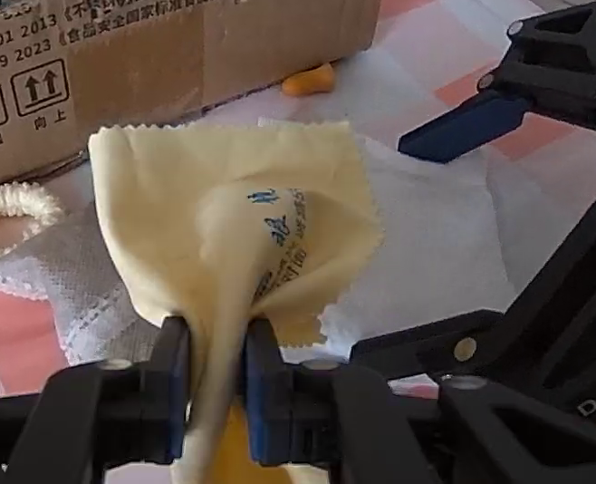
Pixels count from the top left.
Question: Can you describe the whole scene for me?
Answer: Black gripper jaws pinch a pale yellow cloth with zigzag edges and blue and dark printing on it. White and grey fabric lies around it on a pink and white checked surface, with a cardboard box and a small orange object behind. Another black gripper-like device reaches in from the right.

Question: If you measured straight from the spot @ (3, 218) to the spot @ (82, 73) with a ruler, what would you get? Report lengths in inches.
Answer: 2.5

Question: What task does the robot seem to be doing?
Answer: The gripper seems to be picking up or moving a pale yellow cloth.

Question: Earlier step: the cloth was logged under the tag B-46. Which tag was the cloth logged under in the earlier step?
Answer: B-46

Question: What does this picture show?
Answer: A black gripper holds a pale yellow printed cloth above a pink and white checked surface, near a cardboard box and some white and grey fabric.

